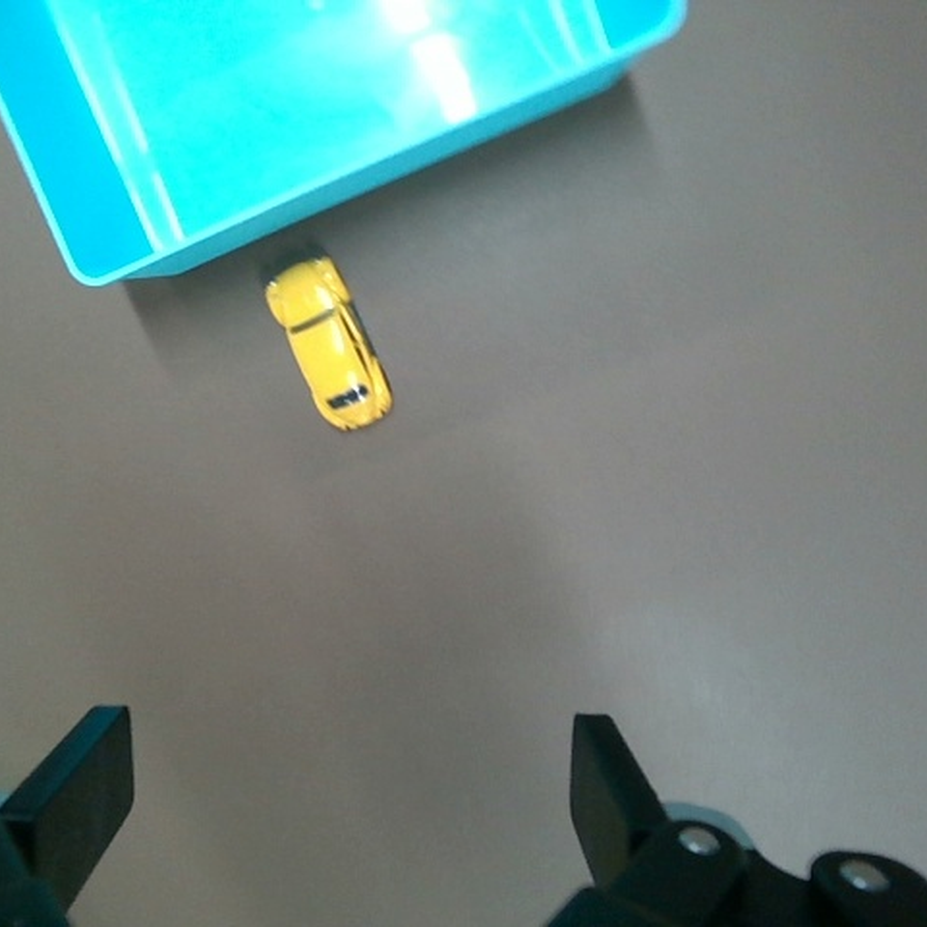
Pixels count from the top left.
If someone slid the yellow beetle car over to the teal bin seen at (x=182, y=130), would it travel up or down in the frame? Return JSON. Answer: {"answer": "up"}
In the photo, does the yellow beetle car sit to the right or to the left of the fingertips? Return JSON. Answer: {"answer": "left"}
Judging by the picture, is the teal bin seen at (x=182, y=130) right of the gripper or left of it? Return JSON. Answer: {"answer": "left"}
